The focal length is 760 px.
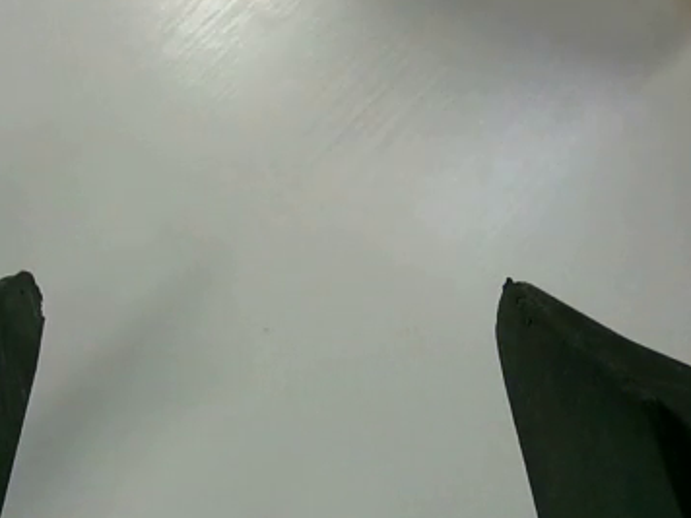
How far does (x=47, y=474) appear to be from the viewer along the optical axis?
355 millimetres

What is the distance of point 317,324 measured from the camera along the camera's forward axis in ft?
1.245

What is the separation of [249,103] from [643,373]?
276 mm

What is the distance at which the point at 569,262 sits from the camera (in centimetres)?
41.3

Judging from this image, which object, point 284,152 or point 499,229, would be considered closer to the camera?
point 284,152

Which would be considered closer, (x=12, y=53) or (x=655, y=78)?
(x=12, y=53)

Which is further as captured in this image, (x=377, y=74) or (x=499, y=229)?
(x=499, y=229)

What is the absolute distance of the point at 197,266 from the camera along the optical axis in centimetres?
35.6

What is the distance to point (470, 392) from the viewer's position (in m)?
0.411

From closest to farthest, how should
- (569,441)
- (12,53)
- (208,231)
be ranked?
(569,441), (12,53), (208,231)

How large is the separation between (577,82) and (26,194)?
0.276 m

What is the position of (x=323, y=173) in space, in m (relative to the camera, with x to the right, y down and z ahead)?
(-0.011, -0.041, 0.364)

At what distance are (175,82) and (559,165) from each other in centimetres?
20.2

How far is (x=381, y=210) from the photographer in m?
0.377

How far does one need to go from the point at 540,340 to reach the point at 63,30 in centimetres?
27.0

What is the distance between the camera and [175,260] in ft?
1.156

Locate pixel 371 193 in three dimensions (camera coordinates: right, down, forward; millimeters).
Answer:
(13, -33, 373)

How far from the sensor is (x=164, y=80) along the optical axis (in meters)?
0.334

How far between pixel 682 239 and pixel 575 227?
2.72 inches

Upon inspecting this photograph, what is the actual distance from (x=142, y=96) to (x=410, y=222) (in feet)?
0.471

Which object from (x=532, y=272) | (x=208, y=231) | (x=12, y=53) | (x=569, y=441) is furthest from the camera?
(x=532, y=272)

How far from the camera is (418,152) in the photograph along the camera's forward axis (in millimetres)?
376

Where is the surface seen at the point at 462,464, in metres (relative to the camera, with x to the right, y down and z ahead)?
(0.063, 0.109, 0.419)
